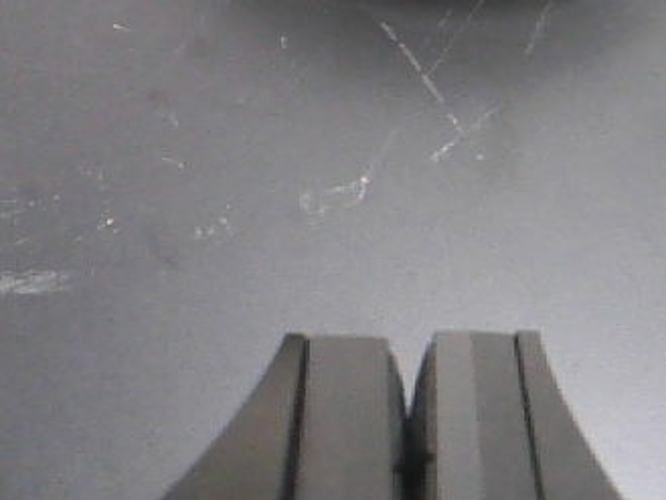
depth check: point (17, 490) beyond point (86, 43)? no
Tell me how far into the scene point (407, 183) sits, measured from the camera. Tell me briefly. Point (407, 183) lies at roughly 0.30 m from the camera.
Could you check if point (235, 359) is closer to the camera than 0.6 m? yes
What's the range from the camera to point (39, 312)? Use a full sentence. The distance between the camera and point (39, 312) comes out to 0.27 m.
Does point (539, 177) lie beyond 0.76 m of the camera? no
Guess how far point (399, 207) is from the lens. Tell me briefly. From the lens, point (399, 207) is about 0.30 m away.
